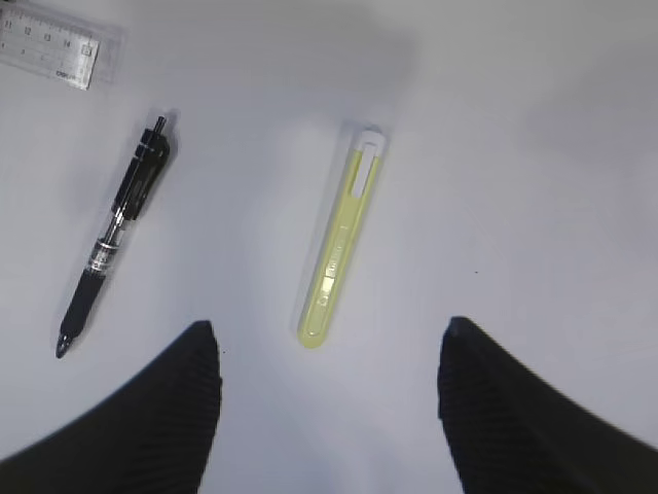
From the end effector fingertips to the yellow-green knife at (341, 237) it is 6.3 in.
